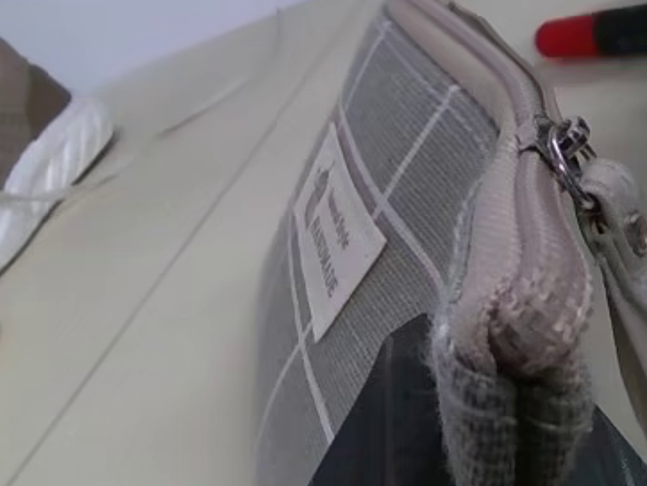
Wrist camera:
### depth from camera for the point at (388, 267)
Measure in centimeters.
Around 12.9 cm

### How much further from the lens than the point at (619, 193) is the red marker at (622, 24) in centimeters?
Around 17.4 cm

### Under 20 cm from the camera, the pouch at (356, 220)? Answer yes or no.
Yes

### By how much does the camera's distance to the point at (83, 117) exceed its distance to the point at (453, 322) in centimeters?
Around 46.6 cm

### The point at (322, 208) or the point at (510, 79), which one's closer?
The point at (510, 79)

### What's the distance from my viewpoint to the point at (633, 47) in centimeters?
Around 26.4 cm

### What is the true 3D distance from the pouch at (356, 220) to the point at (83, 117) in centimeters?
Around 43.0 cm

